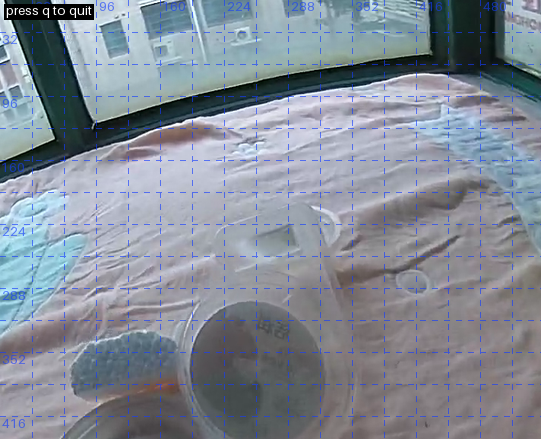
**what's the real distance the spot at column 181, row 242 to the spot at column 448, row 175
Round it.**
~10 in

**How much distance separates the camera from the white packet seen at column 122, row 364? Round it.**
~8 in

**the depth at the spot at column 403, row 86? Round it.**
~26 in

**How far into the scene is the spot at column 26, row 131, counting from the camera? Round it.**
~24 in

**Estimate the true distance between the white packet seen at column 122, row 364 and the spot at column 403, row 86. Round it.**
~23 in

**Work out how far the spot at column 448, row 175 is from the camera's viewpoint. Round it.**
~16 in

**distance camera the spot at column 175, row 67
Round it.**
~26 in

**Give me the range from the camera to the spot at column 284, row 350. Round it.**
~9 in

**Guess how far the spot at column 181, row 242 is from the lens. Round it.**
~15 in

